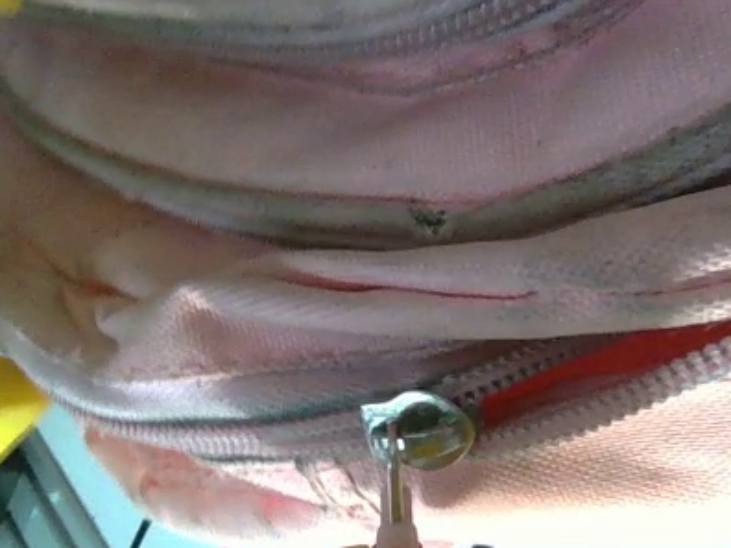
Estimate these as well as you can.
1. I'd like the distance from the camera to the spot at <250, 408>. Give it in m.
0.10
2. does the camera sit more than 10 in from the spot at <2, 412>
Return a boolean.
false
